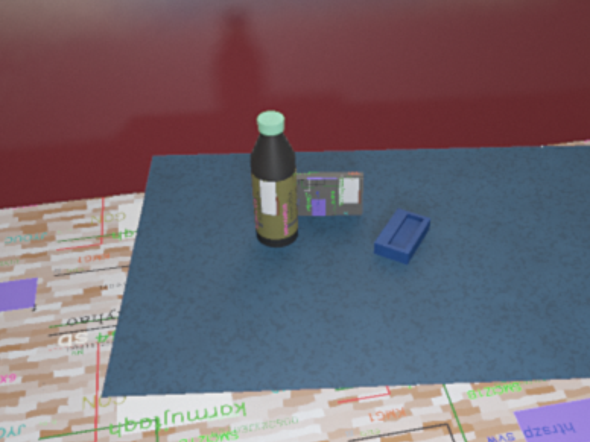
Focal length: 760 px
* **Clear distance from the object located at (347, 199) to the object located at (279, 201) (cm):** 1.5
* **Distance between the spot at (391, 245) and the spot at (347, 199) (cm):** 9.9
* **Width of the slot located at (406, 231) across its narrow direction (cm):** 2.4
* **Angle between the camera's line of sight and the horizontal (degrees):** 40
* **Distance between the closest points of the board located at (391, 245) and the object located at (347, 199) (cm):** 4.5
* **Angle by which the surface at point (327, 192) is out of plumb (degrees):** 0
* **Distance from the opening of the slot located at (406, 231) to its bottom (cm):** 0.7
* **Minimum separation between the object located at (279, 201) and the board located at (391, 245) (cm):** 10.3
